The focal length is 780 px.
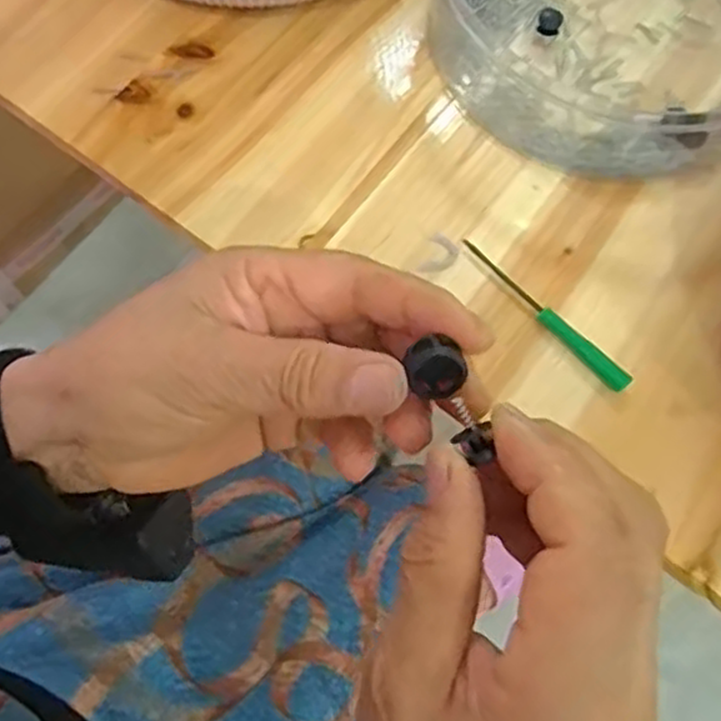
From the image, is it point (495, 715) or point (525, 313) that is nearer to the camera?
point (495, 715)

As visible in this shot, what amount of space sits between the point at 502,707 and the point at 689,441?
0.672 ft

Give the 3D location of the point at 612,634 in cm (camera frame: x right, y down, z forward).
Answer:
(5.6, 6.1, 18.2)

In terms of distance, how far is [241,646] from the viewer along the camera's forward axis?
19.12 inches

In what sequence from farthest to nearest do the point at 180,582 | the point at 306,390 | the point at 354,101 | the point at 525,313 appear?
the point at 180,582
the point at 354,101
the point at 525,313
the point at 306,390

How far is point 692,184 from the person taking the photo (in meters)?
0.397

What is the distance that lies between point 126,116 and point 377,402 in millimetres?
255

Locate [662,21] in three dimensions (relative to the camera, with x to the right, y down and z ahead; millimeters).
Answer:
(171, -191, 433)

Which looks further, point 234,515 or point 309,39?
point 234,515

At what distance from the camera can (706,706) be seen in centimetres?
101.6

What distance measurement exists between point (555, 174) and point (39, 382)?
27.1cm

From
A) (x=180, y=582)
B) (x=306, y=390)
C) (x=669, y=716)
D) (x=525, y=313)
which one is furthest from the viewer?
(x=669, y=716)

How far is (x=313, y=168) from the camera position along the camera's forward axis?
38.9cm

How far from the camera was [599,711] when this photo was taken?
0.178 meters

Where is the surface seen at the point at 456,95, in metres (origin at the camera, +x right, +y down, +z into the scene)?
(0.051, -0.141, 0.408)

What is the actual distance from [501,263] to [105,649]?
297 millimetres

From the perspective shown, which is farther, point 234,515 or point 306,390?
point 234,515

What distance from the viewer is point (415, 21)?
42.6 centimetres

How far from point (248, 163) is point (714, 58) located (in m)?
0.263

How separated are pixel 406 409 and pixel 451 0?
0.953ft

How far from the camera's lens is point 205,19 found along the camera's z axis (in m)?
0.419

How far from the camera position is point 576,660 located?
17.8 centimetres

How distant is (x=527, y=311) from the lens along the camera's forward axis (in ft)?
1.206
